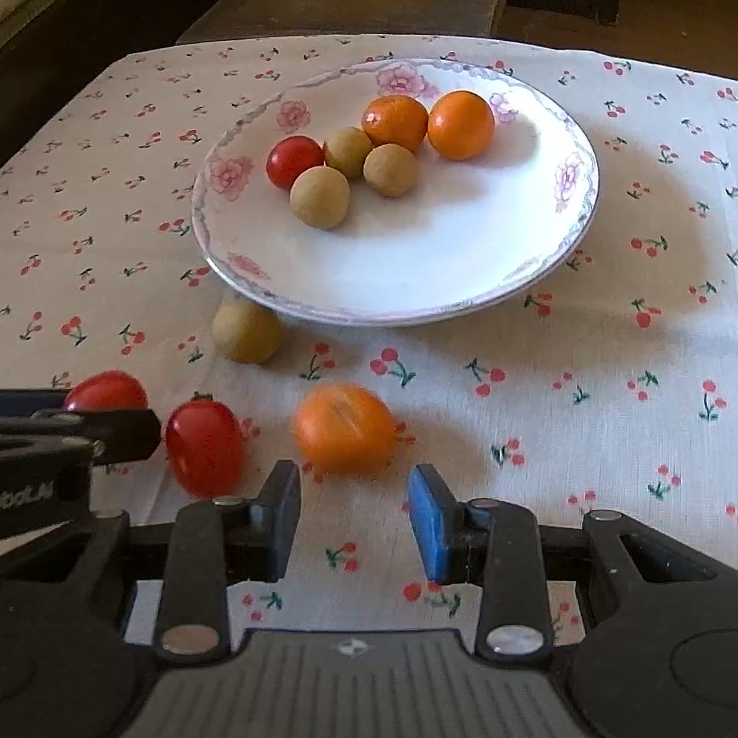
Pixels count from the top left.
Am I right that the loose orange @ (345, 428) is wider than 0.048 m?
No
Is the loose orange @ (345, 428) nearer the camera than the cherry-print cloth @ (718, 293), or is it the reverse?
The loose orange
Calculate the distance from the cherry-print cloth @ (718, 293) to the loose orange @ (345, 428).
17.4 cm
